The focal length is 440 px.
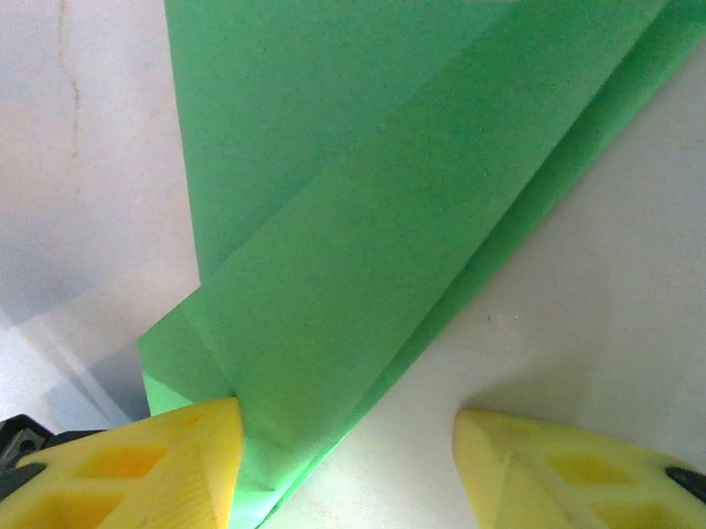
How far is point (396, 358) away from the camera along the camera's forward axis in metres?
0.090

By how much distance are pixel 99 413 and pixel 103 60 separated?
0.167m

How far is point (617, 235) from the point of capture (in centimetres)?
6.0

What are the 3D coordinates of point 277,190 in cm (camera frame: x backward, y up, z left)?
(-8.7, 1.5, 1.5)

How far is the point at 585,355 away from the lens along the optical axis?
0.070m

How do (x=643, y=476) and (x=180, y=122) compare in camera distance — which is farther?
(x=180, y=122)

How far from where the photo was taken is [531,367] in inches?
2.99

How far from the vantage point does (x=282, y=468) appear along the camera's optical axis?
122 mm

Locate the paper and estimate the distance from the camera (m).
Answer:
(364, 220), 0.078 m

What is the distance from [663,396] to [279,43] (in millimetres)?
84

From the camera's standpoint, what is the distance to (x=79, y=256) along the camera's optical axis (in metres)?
0.145

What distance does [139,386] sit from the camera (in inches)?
6.48

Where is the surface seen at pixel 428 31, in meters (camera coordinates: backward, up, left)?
(-0.061, 0.033, -0.011)

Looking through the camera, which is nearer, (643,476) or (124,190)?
(643,476)

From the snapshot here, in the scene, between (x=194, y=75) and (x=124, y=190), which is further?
(x=124, y=190)

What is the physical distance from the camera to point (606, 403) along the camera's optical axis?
2.82 inches

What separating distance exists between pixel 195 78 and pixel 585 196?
0.246ft

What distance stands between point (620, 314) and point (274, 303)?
0.221ft
